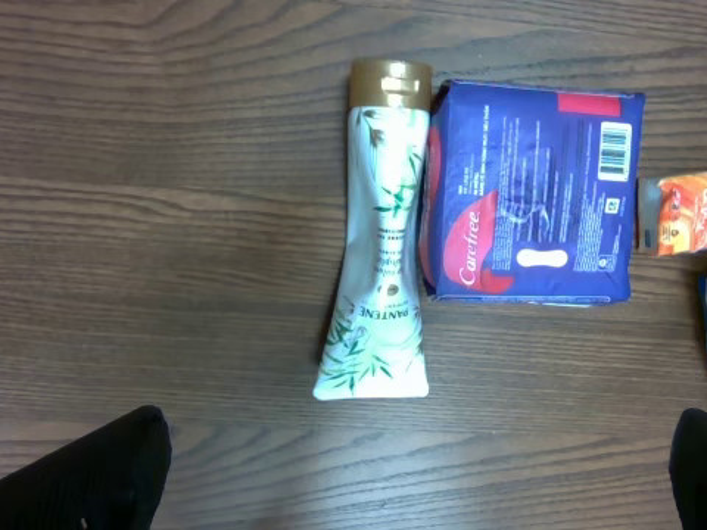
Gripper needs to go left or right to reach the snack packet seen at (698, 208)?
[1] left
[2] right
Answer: [2] right
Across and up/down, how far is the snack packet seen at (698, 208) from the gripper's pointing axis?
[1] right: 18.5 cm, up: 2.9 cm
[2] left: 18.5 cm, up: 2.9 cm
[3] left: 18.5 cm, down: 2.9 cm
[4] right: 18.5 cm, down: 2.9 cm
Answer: [4] right: 18.5 cm, down: 2.9 cm
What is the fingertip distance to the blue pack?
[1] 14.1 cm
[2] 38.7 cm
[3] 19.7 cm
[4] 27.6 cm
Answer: [3] 19.7 cm
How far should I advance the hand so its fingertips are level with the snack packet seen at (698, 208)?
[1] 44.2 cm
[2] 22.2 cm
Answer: [2] 22.2 cm
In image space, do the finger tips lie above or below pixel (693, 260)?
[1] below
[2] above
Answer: [1] below
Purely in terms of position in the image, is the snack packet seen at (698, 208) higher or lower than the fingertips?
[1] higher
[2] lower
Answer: [1] higher
